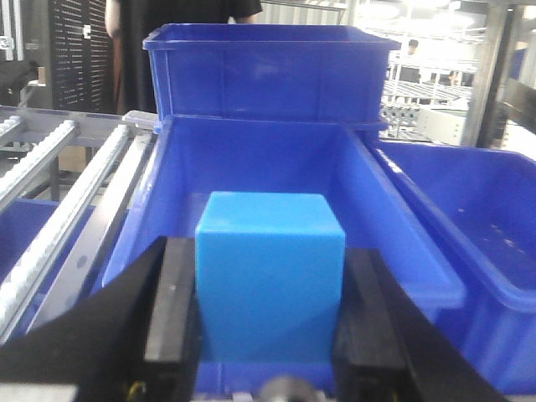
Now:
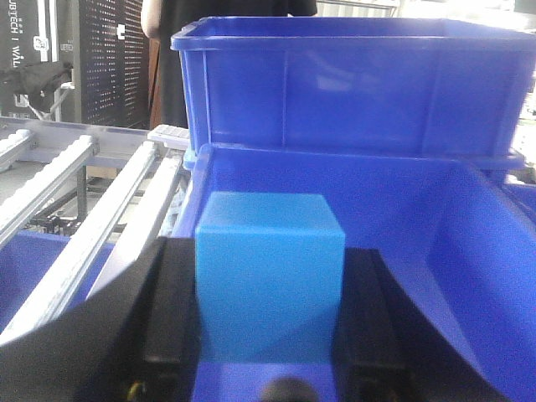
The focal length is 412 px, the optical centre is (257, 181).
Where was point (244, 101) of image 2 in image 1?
[196, 85]
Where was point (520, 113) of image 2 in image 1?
[382, 91]
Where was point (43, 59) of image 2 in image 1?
[8, 57]
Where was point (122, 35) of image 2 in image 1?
[88, 35]
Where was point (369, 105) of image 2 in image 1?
[281, 87]
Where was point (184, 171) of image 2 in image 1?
[153, 145]
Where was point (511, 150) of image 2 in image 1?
[378, 117]
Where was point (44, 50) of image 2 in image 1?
[10, 49]
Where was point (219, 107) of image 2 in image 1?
[178, 90]
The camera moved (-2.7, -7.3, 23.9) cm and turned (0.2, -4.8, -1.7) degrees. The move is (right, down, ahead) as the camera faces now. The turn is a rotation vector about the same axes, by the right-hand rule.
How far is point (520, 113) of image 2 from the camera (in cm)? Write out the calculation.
Same point in image 1: (382, 91)
Lens distortion: small
Corrected for the turn = (382, 91) rotated by (-0.2, 4.8, 1.7) degrees = (423, 94)
Parallax in x = 423 - 520 = -97 px
Pixels from centre = 423 - 257 = 166 px
Depth = (focal length * move right - pixels from centre * move ahead) / parallax = (412 * (-2.7) - 166 * 23.9) / (-97) = (-1112.4 - 3967.4) / (-97) = -5079.8 / (-97) = 52.4 cm
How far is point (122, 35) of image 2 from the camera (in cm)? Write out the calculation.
Same point in image 1: (88, 35)
Lens distortion: small
Corrected for the turn = (88, 35) rotated by (-0.2, 4.8, 1.7) degrees = (131, 37)
Parallax in x = 131 - 122 = 9 px, too small to triangulate
Depth by eye ~ 212.9 cm
